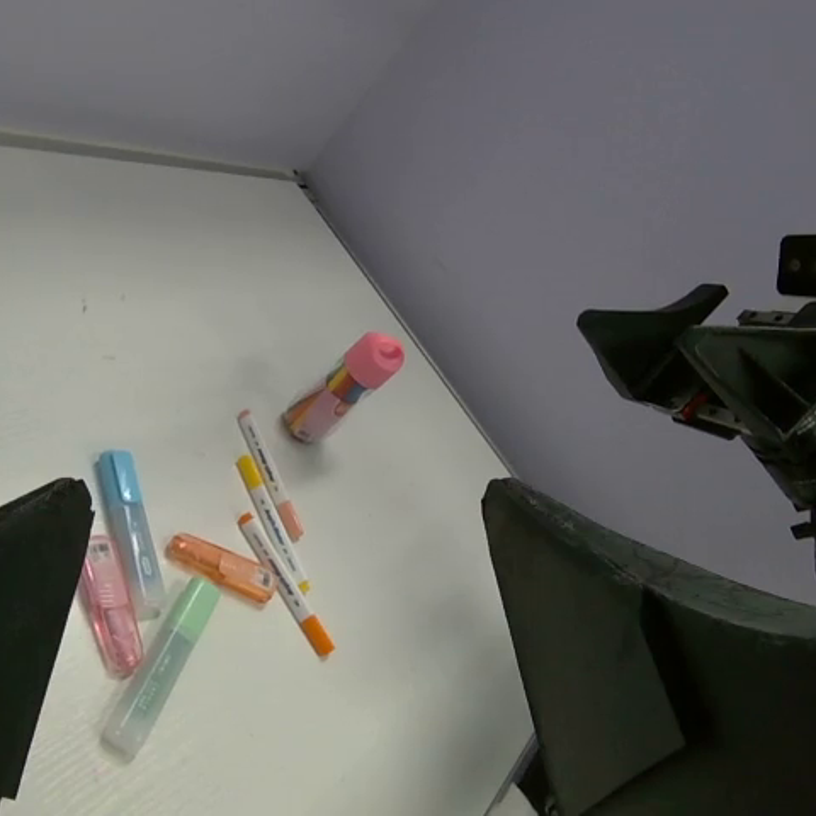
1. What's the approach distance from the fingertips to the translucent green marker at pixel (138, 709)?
The translucent green marker at pixel (138, 709): 2.7 cm.
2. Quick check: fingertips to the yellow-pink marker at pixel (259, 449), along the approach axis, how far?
25.8 cm forward.
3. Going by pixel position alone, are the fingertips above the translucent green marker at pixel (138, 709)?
Yes.
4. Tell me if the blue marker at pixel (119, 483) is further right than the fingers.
no
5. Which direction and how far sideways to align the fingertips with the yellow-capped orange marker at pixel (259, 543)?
Approximately 3.3 cm left.
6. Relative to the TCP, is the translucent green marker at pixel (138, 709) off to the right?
no
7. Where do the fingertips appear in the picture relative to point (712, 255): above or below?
In the picture, the fingertips are below point (712, 255).
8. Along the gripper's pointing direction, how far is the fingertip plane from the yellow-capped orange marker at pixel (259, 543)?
The yellow-capped orange marker at pixel (259, 543): 16.6 cm.
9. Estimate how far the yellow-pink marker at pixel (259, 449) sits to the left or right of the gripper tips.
Close to 3.8 cm left.
